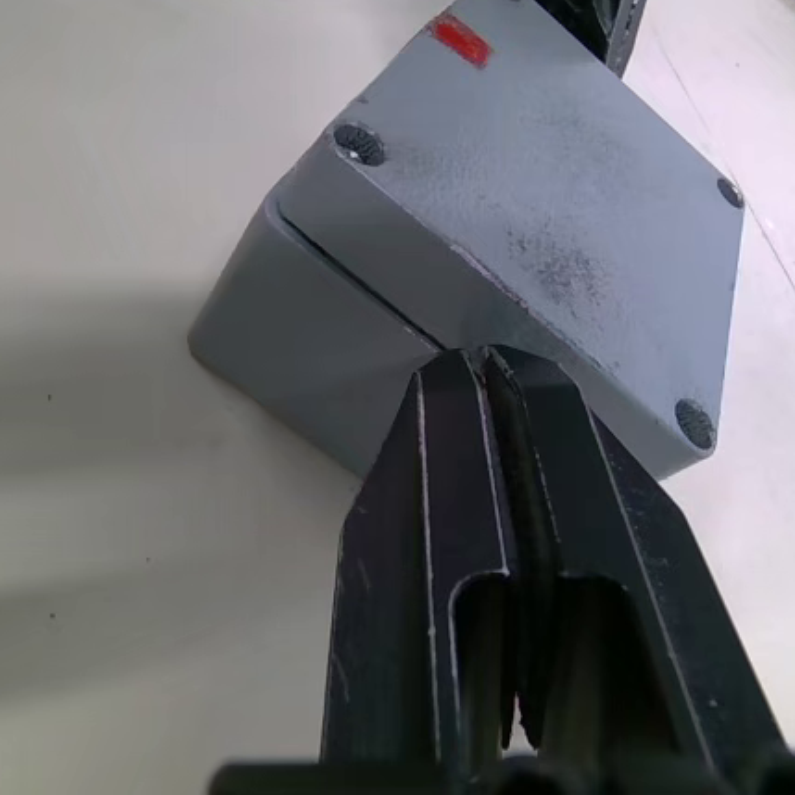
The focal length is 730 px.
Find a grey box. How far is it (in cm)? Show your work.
Location: (536, 215)
Endpoints: (319, 137), (679, 468)
Apparent span = sqrt((679 - 319)^2 + (468 - 137)^2) = 489 px
Actual span ≈ 7.0 cm
Depth = focal length * actual span / apparent span = 730 * 7.0 / 489 = 10.4 cm
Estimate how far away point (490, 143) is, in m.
0.116
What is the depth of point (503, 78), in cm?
12.9
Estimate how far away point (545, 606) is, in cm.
6.1
